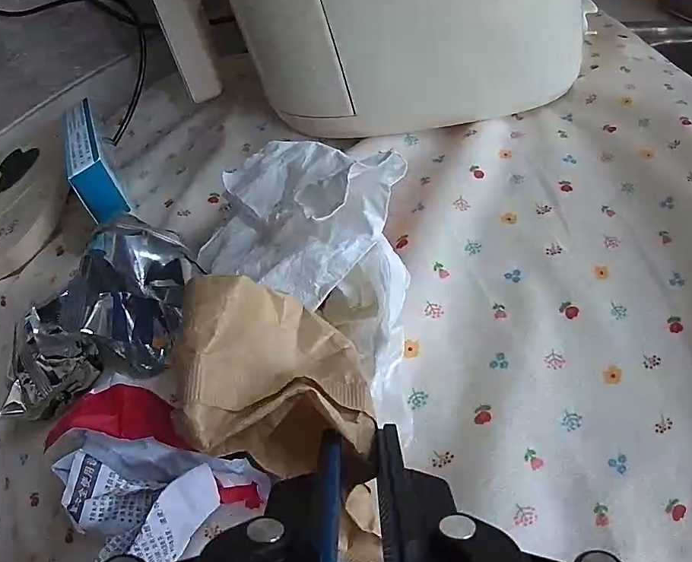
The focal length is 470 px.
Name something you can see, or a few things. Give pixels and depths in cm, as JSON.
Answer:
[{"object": "brown paper bag", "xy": [263, 361], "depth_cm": 11.9}]

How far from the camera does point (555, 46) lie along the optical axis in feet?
0.704

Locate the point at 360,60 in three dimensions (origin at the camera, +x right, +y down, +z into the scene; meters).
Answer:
(0.007, -0.110, 0.214)

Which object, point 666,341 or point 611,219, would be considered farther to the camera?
point 611,219

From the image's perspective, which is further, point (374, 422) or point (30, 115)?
point (30, 115)

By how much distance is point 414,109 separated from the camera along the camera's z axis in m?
0.237

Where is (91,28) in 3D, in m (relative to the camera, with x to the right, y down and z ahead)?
(-0.253, -0.258, 0.368)

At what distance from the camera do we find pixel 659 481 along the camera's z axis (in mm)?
120

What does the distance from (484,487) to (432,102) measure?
0.620 feet

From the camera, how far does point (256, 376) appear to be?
0.117 m

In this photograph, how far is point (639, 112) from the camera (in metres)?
0.213

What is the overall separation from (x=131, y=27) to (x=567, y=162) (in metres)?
0.412

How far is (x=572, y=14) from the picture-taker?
20.6cm

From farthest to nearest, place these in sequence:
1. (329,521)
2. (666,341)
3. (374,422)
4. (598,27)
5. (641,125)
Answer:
(598,27) → (641,125) → (666,341) → (374,422) → (329,521)

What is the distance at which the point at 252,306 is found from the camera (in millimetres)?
122

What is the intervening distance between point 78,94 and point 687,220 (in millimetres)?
526

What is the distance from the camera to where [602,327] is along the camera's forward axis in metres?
0.160

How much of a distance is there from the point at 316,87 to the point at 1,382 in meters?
0.258
